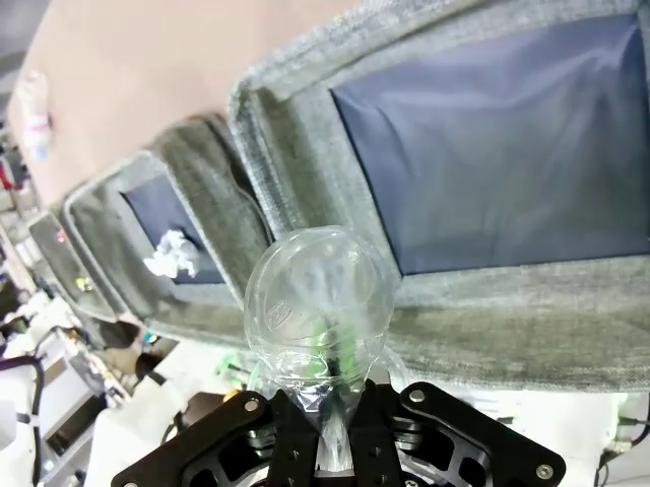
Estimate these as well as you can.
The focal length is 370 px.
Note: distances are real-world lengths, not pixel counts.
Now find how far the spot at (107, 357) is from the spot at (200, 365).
1592 mm
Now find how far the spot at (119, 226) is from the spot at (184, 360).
442 mm
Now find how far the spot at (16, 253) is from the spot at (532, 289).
2341 mm
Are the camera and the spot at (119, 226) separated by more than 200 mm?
yes
